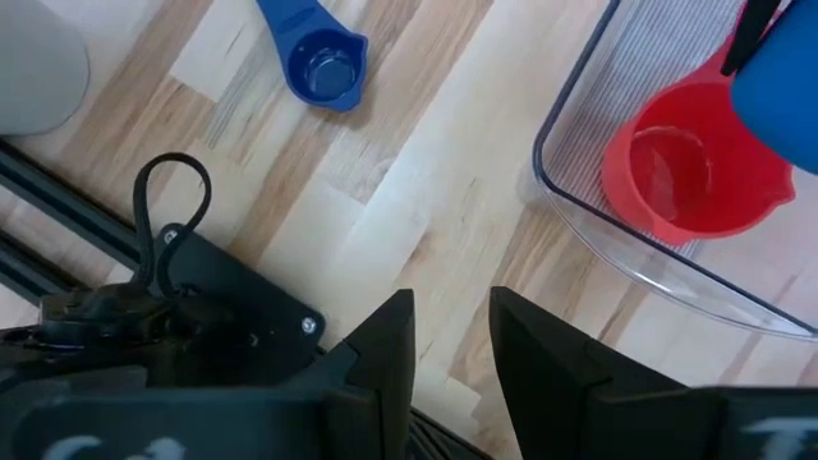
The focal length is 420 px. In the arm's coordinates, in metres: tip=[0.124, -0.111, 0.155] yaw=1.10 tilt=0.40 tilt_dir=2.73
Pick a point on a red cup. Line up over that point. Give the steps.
Red cup: at (685, 173)
Where the gripper would land: (435, 274)
Gap right in the image ~ 0.160 m
Gap up in the image ~ 0.065 m
Image right, in the arm's axes = (cos(yaw), sin(yaw)) = (cos(1.10), sin(1.10)) = (0.454, 0.891)
Image up, in the arm's axes = (-sin(yaw), cos(yaw)) = (-0.891, 0.454)
Move = gap right * image right + gap up * image up = 0.160 * (0.454, 0.891) + 0.065 * (-0.891, 0.454) = (0.015, 0.172) m
Target = tip + move = (0.124, -0.111) + (0.015, 0.172) = (0.139, 0.061) m
Length of the move = sqrt(0.015**2 + 0.172**2) = 0.173 m
Lined up before moving (within 0.02 m)? 0.173 >= 0.02, so no
